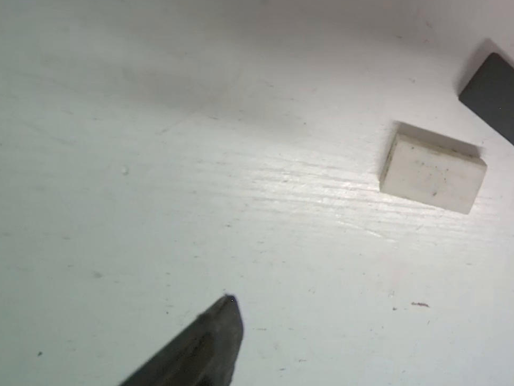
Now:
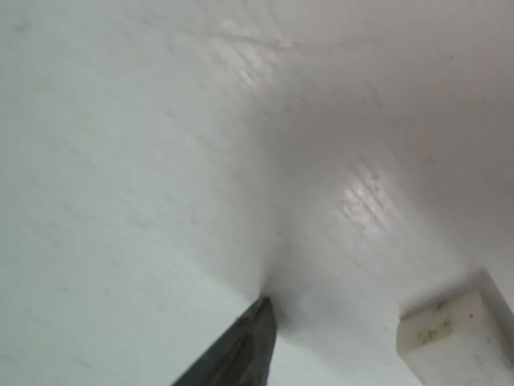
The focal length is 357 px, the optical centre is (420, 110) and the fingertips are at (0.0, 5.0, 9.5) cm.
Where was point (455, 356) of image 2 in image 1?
[406, 169]
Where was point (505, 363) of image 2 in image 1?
[434, 153]
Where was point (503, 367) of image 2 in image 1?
[435, 156]
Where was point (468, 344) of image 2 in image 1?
[405, 157]
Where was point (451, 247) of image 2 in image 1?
[363, 123]
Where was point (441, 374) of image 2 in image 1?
[411, 185]
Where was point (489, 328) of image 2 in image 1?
[408, 142]
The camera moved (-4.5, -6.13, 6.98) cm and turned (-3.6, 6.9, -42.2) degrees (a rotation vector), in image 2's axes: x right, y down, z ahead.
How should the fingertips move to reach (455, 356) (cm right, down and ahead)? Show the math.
In image 1: (406, 169)
Lens distortion: small
Without the rotation = (406, 169) rotated by (3.6, -6.9, 42.2) degrees = (338, 109)
Shift in y = 109 − 356 = -247 px
Pixels from centre = 109 − 110 = -1 px
Depth = (focal length × move down − pixels from centre × move ahead) ÷ shift = (357 × (-6.13) − (-1) × 6.98) ÷ (-247) = (-2188.41 − (-6.98)) ÷ (-247) = -2181.43 ÷ (-247) = 8.8 cm
Right of the camera ≈ 0.9 cm
Down from the camera ≈ 5.7 cm
From the fingertips = (right, down, depth) − fingertips = (0.9, 5.7, 8.8) − (0.0, 5.0, 9.5) = (0.9, 0.7, -0.7) cm
Between the fingers? yes
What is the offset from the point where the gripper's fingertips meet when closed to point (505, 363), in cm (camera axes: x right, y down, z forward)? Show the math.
In image 1: (434, 153)
Lens distortion: small
Without the rotation = (434, 153) rotated by (3.6, -6.9, 42.2) degrees = (370, 116)
Shift in y = 116 − 363 = -247 px
Pixels from centre = 116 − 110 = 6 px
Depth = (focal length × move down − pixels from centre × move ahead) ÷ shift = (357 × (-6.13) − 6 × 6.98) ÷ (-247) = (-2188.41 − 41.88) ÷ (-247) = -2230.29 ÷ (-247) = 9.0 cm
Right of the camera ≈ 2.2 cm
Down from the camera ≈ 6.0 cm
From the fingertips = (right, down, depth) − fingertips = (2.2, 6.0, 9.0) − (0.0, 5.0, 9.5) = (2.2, 1.0, -0.5) cm
Between the fingers? maybe
